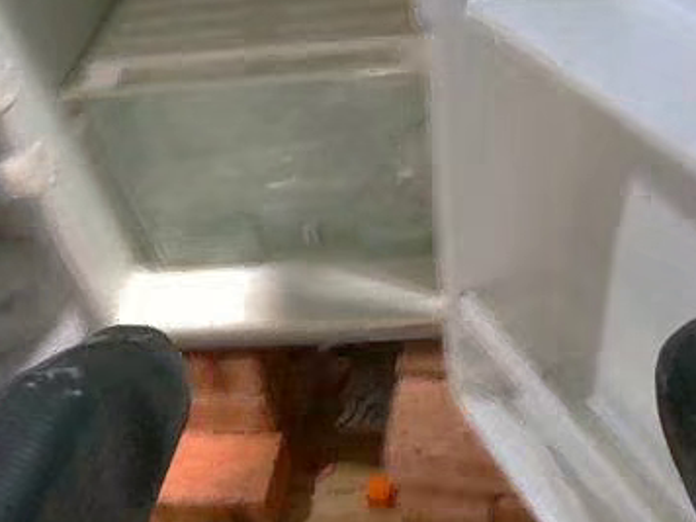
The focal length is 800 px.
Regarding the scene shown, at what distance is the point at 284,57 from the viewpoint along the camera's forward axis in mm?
644

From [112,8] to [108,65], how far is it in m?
0.157

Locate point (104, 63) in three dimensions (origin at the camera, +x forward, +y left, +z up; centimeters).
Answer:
(66.7, 19.8, 16.0)

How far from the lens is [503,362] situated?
1.766ft

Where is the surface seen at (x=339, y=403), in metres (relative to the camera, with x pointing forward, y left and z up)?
(0.941, 0.010, -0.172)

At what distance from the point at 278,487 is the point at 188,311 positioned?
0.222 metres

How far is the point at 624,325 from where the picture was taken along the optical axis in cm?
44.7

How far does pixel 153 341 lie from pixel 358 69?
58.2 centimetres

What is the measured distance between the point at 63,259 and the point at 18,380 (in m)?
0.687

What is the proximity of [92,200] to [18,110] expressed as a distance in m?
0.128

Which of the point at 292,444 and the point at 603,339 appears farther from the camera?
the point at 292,444

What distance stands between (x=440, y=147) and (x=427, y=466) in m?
0.328

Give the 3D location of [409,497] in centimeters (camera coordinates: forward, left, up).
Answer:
(73.1, -5.8, -22.3)

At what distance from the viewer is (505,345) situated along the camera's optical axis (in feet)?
1.763

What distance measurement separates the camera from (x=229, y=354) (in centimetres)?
81.1

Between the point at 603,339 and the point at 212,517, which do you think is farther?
the point at 212,517

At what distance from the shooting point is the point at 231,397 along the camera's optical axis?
837mm

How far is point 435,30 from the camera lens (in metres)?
0.443

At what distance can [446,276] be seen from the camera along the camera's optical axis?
0.575 metres

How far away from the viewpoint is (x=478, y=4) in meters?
0.422

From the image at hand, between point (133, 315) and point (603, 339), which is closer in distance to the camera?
point (603, 339)
